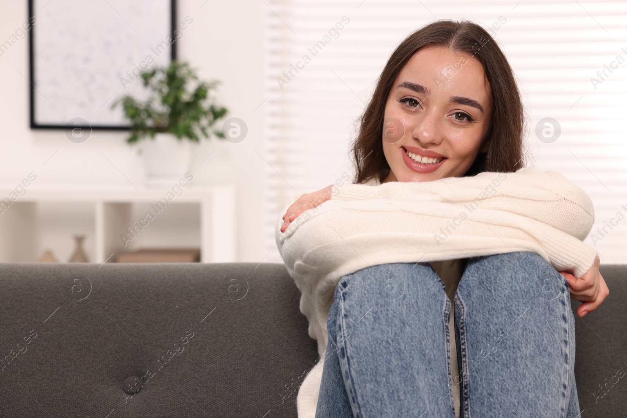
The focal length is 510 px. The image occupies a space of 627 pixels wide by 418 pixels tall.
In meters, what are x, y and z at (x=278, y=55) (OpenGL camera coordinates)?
(-0.16, 0.72, -2.37)

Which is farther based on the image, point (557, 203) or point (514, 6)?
point (514, 6)

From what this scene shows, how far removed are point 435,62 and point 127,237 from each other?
174 cm

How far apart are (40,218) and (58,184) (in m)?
0.24

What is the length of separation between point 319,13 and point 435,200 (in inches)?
68.6

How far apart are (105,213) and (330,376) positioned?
1.56m

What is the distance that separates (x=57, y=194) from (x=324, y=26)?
1.35m

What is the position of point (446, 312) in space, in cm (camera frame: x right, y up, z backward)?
(20, -15, -76)

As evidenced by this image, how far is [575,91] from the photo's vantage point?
2.30 metres

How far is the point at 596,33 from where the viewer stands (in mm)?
2289

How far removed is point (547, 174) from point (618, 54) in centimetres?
174

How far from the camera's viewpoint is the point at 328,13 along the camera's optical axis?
2342 mm

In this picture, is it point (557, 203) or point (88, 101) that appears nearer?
point (557, 203)

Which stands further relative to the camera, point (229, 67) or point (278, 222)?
point (229, 67)

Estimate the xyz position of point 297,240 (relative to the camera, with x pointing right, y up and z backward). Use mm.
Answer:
(-26, -50, -818)

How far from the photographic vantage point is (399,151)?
3.60ft

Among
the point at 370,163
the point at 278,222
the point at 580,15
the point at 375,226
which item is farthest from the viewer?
the point at 580,15

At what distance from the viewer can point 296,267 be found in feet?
2.80

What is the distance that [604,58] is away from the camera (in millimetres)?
2281

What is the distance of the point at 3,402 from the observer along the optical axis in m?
0.95

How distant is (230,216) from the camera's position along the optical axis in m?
2.25

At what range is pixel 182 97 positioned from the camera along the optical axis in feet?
7.06

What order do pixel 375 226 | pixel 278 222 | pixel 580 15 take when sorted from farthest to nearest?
pixel 580 15
pixel 278 222
pixel 375 226
